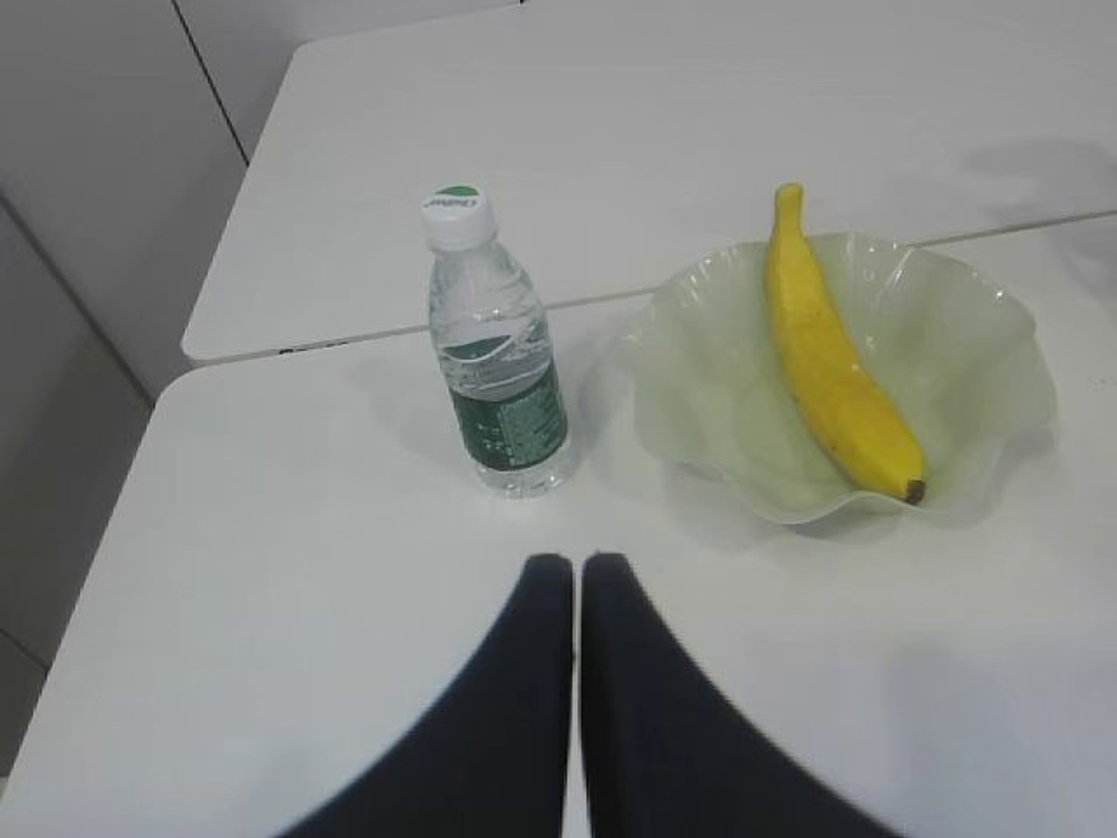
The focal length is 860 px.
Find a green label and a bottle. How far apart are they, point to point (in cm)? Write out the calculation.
Green label: at (510, 435), depth ≈ 43.5 cm
Bottle: at (491, 336), depth ≈ 40.2 cm
Difference in the image plane ≈ 4.9 cm
Depth difference = 43.5 - 40.2 = 3.3 cm
Total distance = √(difference in the image plane² + depth difference²) = √(4.9² + 3.3²) = 5.9 cm
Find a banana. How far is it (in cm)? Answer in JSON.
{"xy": [850, 414], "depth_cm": 43.3}
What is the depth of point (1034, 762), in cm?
34.0
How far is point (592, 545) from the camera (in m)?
0.447
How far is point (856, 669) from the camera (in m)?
0.378
